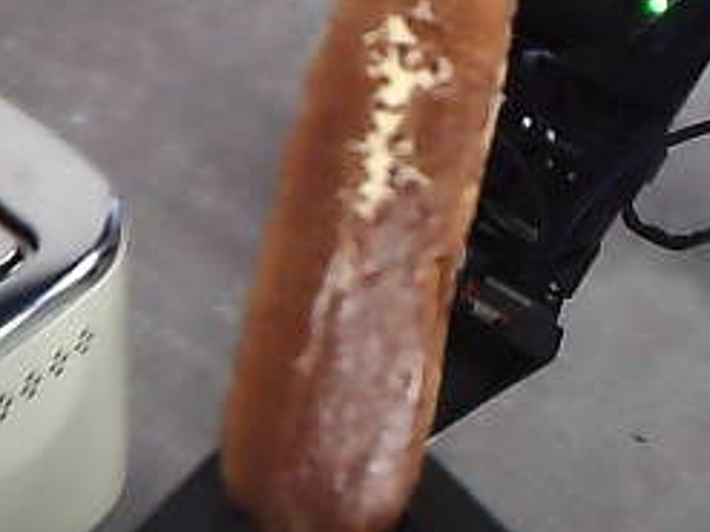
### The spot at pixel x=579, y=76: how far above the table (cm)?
22.9

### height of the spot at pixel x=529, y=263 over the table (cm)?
15.2

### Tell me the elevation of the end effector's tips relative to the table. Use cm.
40.9

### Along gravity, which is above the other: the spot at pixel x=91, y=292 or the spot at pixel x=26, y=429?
spot at pixel x=91, y=292

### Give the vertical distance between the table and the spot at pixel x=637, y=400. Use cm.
0.0

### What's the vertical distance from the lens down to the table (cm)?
51.9

